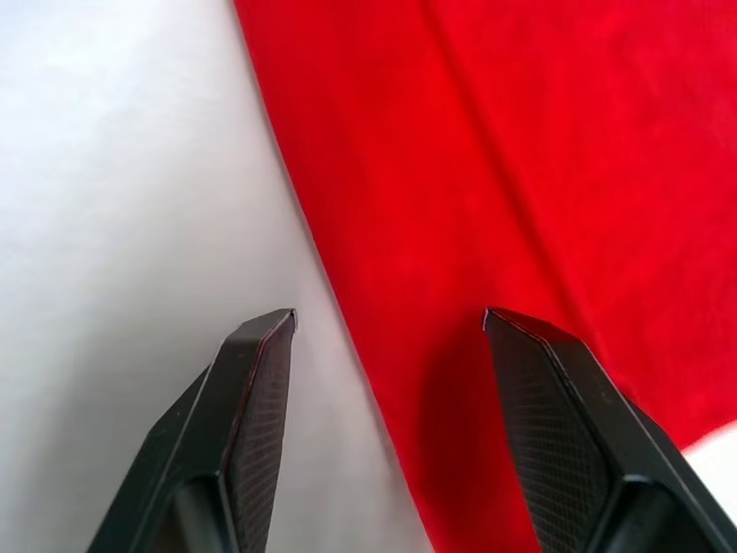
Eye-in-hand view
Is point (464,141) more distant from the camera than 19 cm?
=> no
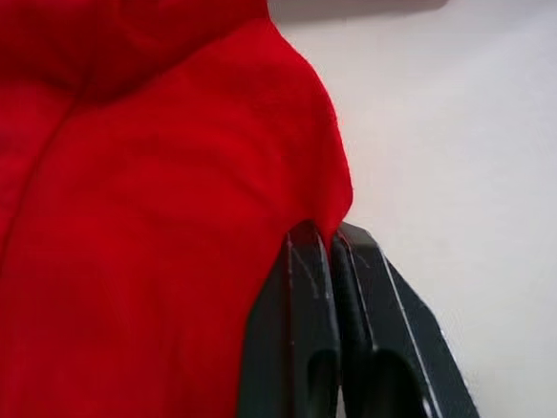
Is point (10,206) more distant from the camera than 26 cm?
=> no
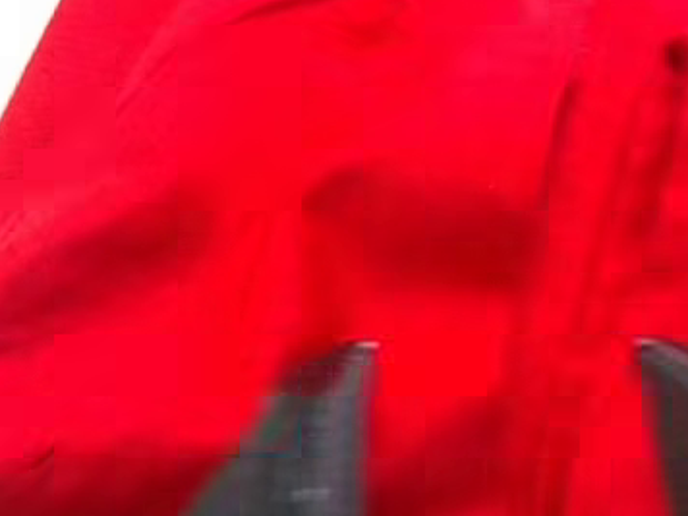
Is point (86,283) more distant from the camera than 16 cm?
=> no
